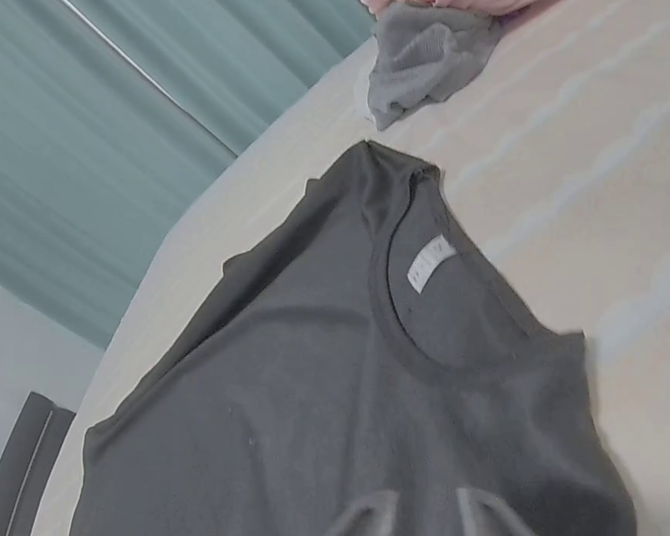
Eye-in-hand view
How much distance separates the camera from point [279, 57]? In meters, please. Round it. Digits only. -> 1.45
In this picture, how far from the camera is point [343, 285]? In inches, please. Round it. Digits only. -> 11
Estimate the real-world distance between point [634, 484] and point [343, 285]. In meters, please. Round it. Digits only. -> 0.21
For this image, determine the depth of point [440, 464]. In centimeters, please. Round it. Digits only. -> 13
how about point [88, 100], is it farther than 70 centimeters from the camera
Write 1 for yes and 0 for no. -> 1
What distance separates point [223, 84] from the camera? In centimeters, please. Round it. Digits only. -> 151
